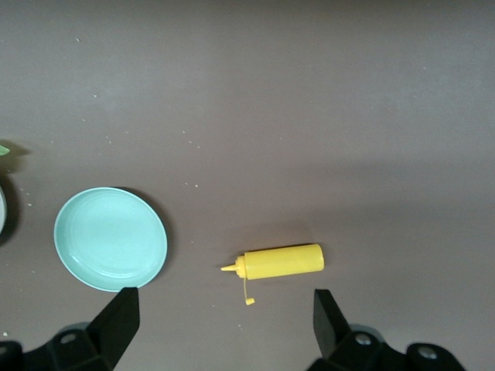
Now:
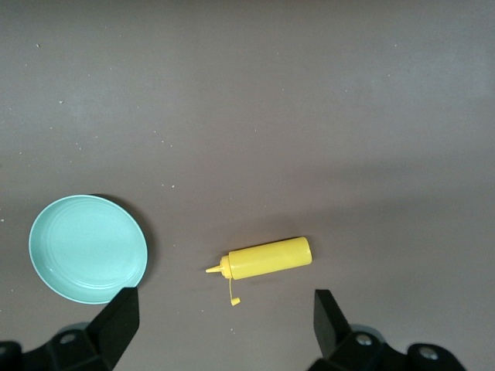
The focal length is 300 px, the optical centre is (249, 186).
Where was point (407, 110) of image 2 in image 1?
[429, 129]
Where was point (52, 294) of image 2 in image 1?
[71, 278]
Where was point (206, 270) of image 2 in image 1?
[222, 268]
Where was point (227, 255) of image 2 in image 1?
[242, 255]
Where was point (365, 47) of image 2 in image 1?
[394, 66]
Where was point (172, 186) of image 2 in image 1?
[196, 185]
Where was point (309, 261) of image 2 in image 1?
[321, 268]
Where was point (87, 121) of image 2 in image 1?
[118, 117]
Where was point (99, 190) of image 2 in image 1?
[124, 183]
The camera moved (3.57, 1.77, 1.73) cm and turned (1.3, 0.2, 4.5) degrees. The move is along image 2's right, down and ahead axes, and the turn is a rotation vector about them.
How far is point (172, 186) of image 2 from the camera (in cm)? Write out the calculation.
Match in image 1: (196, 185)
Lens distortion: small
Without the rotation = (196, 185) rotated by (-1.3, -0.2, -4.5) degrees = (195, 196)
Shift in x = 195 − 172 = 23 px
Pixels from centre = 195 − 249 = -54 px
Depth = (focal length × move right − pixels from centre × move ahead) / shift = (300 × 3.57 − (-54) × 1.73) / 23 = (1071 − (-93.42)) / 23 = 1164.42 / 23 = 50.6 cm
